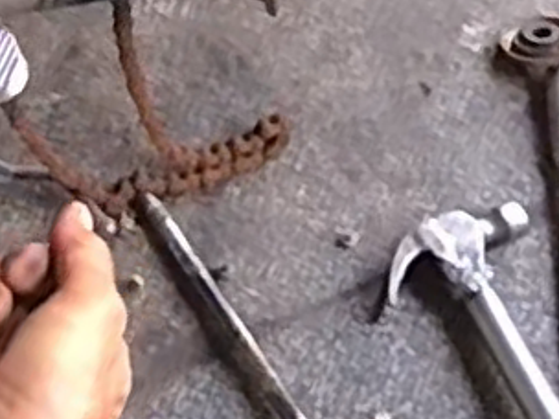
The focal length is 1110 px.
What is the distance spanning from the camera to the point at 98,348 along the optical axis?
35.8 cm

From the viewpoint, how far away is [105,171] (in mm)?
819

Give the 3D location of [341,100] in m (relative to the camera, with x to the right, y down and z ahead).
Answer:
(0.047, -0.085, 0.861)

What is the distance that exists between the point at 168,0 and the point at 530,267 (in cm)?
34.6

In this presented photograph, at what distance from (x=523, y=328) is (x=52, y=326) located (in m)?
0.515

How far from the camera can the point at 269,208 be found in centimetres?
82.4

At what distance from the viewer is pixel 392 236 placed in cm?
82.2

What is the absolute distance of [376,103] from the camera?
86.2 centimetres

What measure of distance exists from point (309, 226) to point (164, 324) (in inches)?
5.05

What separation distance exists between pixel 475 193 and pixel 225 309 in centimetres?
20.8

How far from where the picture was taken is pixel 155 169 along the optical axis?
2.661ft

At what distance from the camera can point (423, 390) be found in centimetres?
78.0

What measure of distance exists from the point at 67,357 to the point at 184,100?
0.520 metres

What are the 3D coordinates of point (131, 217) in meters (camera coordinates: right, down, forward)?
(-0.108, 0.006, 0.806)

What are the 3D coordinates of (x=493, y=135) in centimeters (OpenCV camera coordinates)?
(16.2, -5.7, 85.7)

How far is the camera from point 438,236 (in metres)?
0.792

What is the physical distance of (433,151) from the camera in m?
0.848

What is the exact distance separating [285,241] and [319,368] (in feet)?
0.310

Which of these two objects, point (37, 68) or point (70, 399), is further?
point (37, 68)

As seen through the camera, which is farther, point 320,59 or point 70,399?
point 320,59
